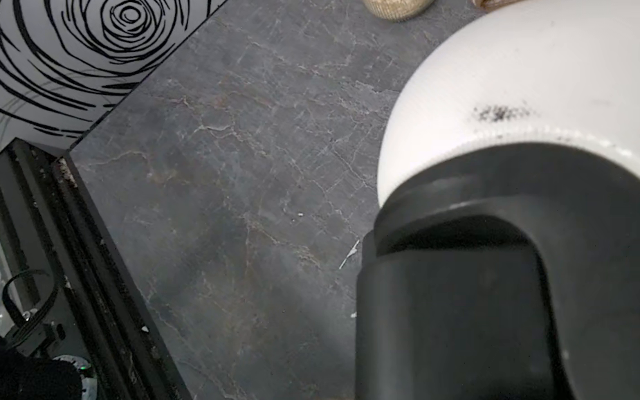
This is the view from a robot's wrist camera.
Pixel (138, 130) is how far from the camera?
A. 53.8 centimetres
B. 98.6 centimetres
A
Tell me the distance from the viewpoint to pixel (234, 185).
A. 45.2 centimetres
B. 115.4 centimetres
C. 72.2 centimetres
A
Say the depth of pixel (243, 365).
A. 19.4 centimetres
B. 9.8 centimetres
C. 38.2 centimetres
C
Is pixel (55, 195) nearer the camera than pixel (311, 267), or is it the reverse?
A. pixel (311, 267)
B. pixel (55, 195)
A
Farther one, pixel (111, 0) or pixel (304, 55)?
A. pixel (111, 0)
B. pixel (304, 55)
A
